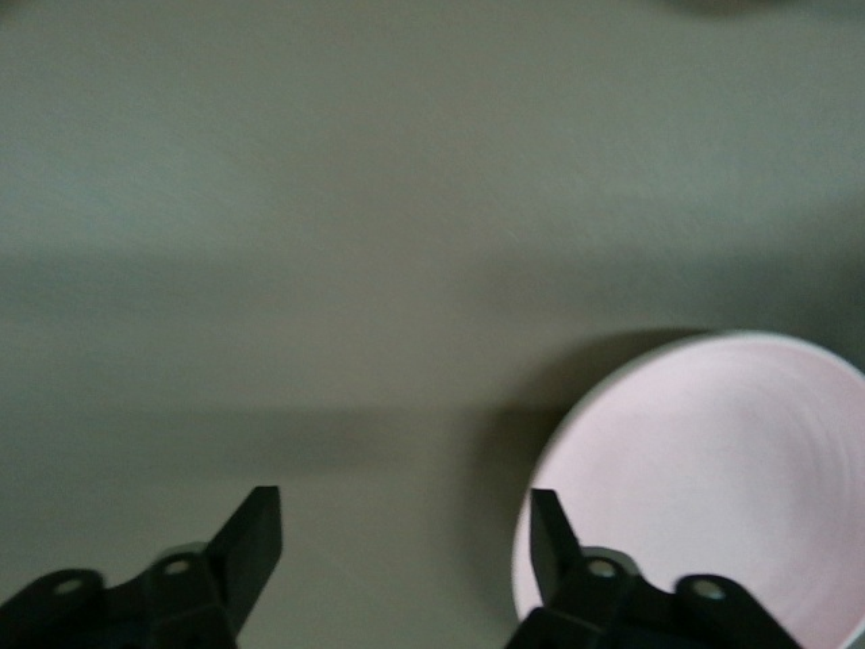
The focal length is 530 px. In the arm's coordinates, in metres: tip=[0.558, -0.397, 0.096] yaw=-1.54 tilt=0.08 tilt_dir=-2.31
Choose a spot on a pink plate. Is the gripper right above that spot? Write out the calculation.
Pink plate: pixel (712, 459)
Going straight down, the gripper lands at: (404, 428)
Error right in the picture ≈ 0.154 m
Error up in the picture ≈ -0.020 m
Picture right, in the arm's axes = (cos(yaw), sin(yaw)) = (cos(-1.54), sin(-1.54)) = (0.031, -1.000)
Picture up, in the arm's axes = (-sin(yaw), cos(yaw)) = (1.000, 0.031)
Move = error right · picture right + error up · picture up = 0.154 · (0.031, -1.000) + (-0.020) · (1.000, 0.031) = (-0.015, -0.155) m
Goal = tip + move = (0.558, -0.397) + (-0.015, -0.155) = (0.543, -0.552) m
Distance to move = √((-0.015)² + (-0.155)²) = 0.156 m
Lined up (within 0.02 m)? 0.156 ≥ 0.02, so no
